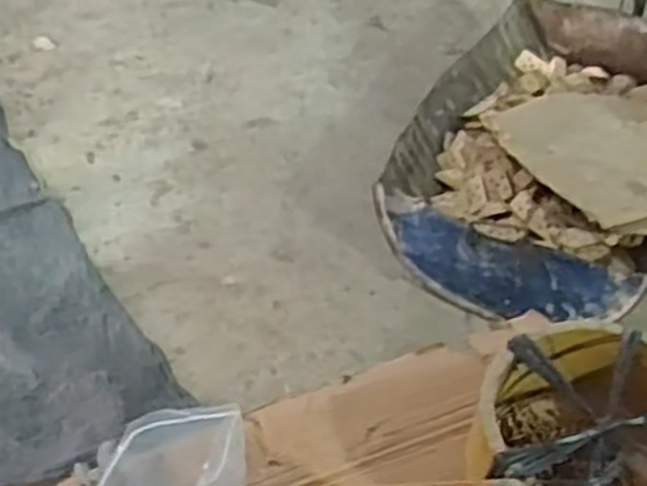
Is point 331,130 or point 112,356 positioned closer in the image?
point 112,356

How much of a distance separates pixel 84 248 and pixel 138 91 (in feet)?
1.649

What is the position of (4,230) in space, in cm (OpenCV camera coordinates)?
(-68.3, -2.3, 200.7)

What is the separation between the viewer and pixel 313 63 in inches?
94.55

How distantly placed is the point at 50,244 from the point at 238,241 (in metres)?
0.398

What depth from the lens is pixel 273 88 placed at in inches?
92.71

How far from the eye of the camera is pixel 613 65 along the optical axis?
6.959 feet

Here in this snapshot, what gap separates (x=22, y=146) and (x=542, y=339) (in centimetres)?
164.8

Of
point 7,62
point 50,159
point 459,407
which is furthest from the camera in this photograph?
point 7,62

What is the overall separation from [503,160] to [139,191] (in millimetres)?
815

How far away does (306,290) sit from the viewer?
1.903 meters

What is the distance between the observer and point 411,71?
2.456 metres

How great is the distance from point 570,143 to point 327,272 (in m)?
0.562

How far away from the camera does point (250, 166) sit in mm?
2177

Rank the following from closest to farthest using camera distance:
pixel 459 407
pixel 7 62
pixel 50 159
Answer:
pixel 459 407, pixel 50 159, pixel 7 62

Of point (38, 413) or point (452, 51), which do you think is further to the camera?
point (452, 51)

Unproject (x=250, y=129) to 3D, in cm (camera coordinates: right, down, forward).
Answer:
(-17.6, -27.0, 226.7)

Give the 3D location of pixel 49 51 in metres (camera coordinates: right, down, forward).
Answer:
(-0.695, -0.479, 2.421)

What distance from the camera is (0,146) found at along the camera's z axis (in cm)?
218.2

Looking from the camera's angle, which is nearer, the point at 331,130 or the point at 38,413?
the point at 38,413

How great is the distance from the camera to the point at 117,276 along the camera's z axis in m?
1.958

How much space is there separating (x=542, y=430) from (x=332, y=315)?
105.9 cm

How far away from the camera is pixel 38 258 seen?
6.455 ft
